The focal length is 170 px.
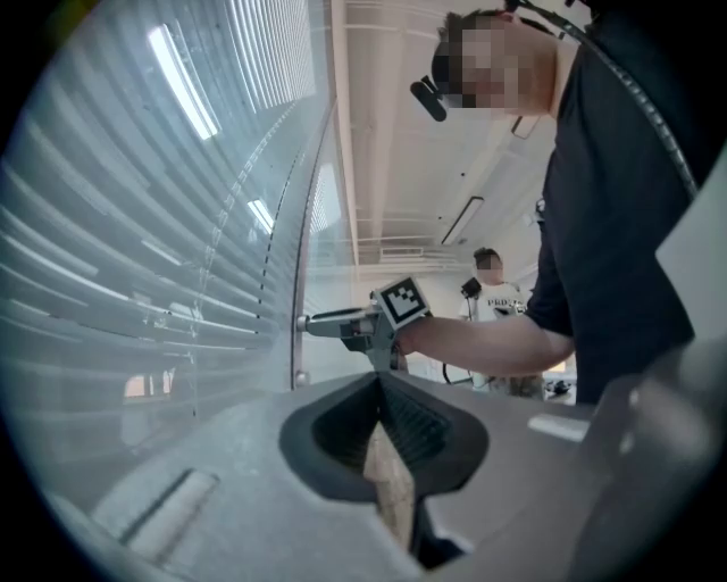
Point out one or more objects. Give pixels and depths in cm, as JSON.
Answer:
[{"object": "post", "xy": [302, 324], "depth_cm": 27.7}]

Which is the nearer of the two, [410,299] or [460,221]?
[410,299]

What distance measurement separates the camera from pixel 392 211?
3035 millimetres

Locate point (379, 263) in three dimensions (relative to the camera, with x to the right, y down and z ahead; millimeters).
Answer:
(303, -609, 3770)

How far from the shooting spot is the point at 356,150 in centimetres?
198.2

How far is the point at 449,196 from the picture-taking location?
260.8 cm

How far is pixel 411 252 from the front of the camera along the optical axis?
11.708 ft

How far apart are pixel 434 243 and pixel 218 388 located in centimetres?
433.1

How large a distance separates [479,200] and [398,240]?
6.749 ft

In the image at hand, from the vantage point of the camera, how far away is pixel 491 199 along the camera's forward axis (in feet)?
8.142

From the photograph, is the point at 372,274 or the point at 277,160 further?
the point at 372,274

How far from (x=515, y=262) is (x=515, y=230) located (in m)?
0.652

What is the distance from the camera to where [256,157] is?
0.192m

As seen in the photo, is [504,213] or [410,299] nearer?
[410,299]

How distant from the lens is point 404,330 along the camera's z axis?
26.1 centimetres

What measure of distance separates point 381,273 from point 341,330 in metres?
3.739

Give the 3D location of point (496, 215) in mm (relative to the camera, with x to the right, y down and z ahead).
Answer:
(2645, -1524, 2816)

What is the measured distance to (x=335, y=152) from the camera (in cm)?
91.2
